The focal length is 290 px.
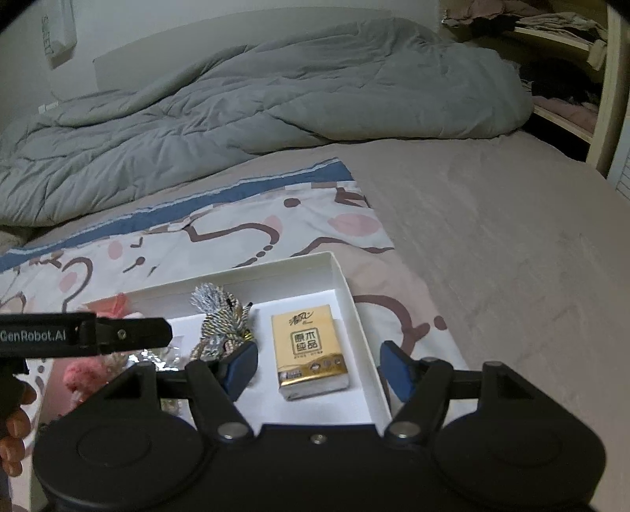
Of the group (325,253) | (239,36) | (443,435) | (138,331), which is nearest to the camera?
(443,435)

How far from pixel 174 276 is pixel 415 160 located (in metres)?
0.485

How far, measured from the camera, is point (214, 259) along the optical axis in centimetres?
35.4

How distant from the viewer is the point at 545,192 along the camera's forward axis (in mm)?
436

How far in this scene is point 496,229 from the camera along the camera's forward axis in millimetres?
374

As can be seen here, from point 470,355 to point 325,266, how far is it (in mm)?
170

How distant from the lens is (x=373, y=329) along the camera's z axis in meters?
0.255

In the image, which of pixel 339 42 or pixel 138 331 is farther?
pixel 339 42

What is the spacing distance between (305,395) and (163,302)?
176 mm

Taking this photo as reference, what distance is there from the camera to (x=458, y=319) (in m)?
0.283

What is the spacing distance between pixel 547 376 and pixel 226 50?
1101mm

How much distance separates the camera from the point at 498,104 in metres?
0.594

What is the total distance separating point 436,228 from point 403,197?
85 mm

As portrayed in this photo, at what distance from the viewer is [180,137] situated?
1.771 feet

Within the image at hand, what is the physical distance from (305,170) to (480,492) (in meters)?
0.533

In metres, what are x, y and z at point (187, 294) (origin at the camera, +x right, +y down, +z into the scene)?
(-0.138, 0.020, 0.277)

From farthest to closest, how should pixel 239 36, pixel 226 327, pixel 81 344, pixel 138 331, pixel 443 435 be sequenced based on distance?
1. pixel 239 36
2. pixel 226 327
3. pixel 138 331
4. pixel 81 344
5. pixel 443 435

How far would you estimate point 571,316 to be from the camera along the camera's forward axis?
0.841 feet

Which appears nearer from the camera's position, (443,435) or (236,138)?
(443,435)

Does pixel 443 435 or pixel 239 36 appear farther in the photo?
pixel 239 36

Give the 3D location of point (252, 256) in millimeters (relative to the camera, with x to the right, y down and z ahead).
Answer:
(-85, -21, 353)

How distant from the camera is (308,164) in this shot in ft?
1.777

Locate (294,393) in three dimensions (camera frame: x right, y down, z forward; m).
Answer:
(-0.021, 0.094, 0.216)
